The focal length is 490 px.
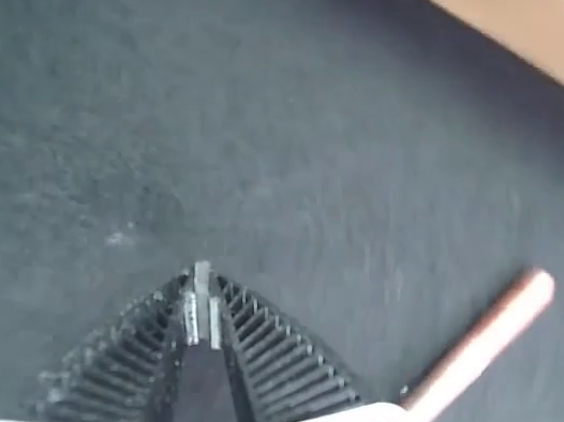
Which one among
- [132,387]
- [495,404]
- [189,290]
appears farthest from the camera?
[495,404]

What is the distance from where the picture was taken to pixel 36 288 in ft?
0.432

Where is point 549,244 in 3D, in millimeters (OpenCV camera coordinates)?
(78, 10, 150)

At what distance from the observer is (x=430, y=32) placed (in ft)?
0.439

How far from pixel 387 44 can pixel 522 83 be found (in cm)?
4.0

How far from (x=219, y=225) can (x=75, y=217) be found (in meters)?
0.039

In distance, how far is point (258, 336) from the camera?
100mm

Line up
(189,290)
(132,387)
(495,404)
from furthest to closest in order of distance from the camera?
(495,404) → (189,290) → (132,387)

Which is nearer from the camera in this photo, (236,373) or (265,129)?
(236,373)

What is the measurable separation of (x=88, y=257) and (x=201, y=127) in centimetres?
4.8

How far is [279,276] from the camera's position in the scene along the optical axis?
5.60 inches

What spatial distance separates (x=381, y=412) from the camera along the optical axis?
0.081 meters

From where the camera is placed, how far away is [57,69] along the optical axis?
120 mm

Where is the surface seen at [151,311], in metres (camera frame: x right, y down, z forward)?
(-0.029, 0.023, 0.108)

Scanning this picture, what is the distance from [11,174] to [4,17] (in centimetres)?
3.9

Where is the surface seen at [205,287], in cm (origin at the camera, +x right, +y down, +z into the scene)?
(-2.0, 2.0, 12.4)

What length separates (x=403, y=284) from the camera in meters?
0.147

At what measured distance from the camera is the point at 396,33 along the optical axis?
0.132 metres

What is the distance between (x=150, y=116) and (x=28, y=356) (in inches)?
3.05

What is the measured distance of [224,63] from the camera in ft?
0.417

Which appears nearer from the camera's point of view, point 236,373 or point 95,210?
point 236,373

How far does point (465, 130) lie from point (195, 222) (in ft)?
0.261
